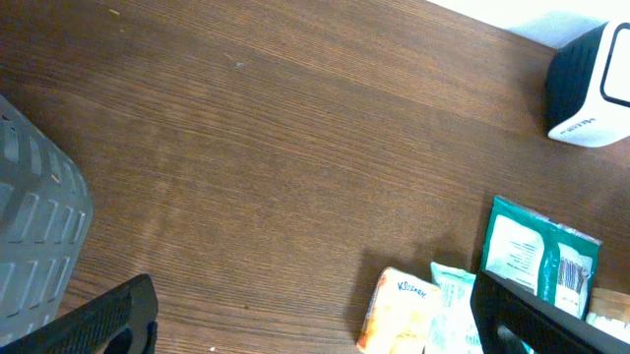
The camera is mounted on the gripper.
Query: If the robot picked up the barcode located at (572, 271), which horizontal direction would it need to carry it to reach the grey basket located at (46, 206)?
Result: left
Query: Measured from the camera, is the light green packet located at (538, 254) closer or farther than the grey basket located at (46, 206)?
Result: farther
Query: If the grey basket located at (46, 206) were slid to the barcode located at (572, 271), which way would it move in the image, down or up?
Result: down
Query: Would a person carrying the grey basket located at (46, 206) over to the light green packet located at (538, 254) have to move it toward the right or the left side of the photo?
Result: right
